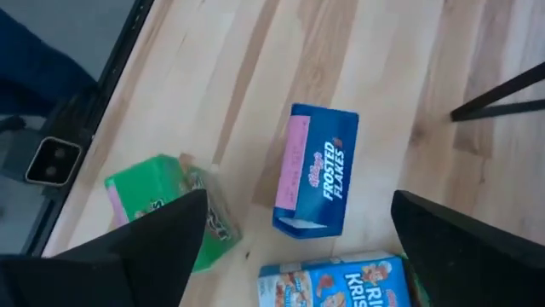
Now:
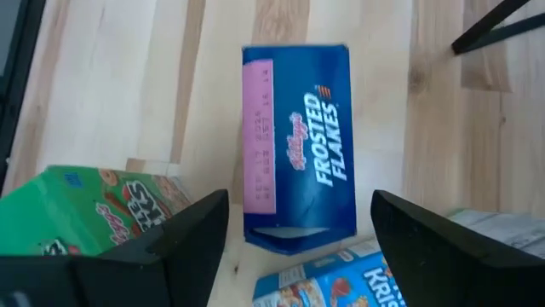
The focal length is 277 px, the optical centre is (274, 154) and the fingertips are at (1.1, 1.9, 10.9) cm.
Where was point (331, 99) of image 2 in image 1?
[342, 147]
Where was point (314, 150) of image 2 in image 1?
[325, 177]
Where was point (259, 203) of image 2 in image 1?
[285, 202]
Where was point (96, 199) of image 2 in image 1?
[179, 181]
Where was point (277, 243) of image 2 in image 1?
[290, 229]
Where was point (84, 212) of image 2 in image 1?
[174, 187]
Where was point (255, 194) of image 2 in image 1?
[284, 196]
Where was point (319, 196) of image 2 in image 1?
[322, 205]
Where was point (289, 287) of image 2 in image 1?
[287, 273]
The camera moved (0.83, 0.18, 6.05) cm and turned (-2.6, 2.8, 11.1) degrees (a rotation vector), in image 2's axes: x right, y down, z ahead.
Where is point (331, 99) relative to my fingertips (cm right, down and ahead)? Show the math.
In image 1: (342, 147)
Lens distortion: small
With the camera's turn undone = (342, 147) rotated by (2.6, -2.8, -11.1) degrees = (324, 123)
Parallax in y = 123 - 99 = 24 px
Pixels from centre = 123 - 154 = -31 px
Depth = (focal length * move down - pixels from centre * move ahead) / parallax = (277 * 0.18 - (-31) * 6.05) / 24 = (49.86 - (-187.55)) / 24 = 237.41 / 24 = 9.9 cm
Right of the camera = (x - centre x) * depth / focal length = (331 - 274) * 9.9 / 277 = 2.0 cm
Down from the camera = (y - centre y) * depth / focal length = (99 - 154) * 9.9 / 277 = -2.0 cm
Offset = (right, down, depth) - fingertips = (2.0, -2.0, 9.9) - (1.1, 1.9, 10.9) = (0.9, -3.9, -1.0) cm
If I closed now, would that point be between the fingertips? no
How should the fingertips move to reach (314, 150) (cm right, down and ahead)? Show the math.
In image 1: (325, 177)
Lens distortion: small
With the camera's turn undone = (325, 177) rotated by (2.6, -2.8, -11.1) degrees = (313, 155)
Parallax in y = 155 - 150 = 5 px, too small to triangulate
Depth by eye: about 9.3 cm
Right of the camera = (x - centre x) * depth / focal length = (314 - 274) * 9.3 / 277 = 1.3 cm
Down from the camera = (y - centre y) * depth / focal length = (150 - 154) * 9.3 / 277 = -0.1 cm
Offset = (right, down, depth) - fingertips = (1.3, -0.1, 9.3) - (1.1, 1.9, 10.9) = (0.2, -2.0, -1.6) cm
If I closed now, would that point be between the fingertips? no
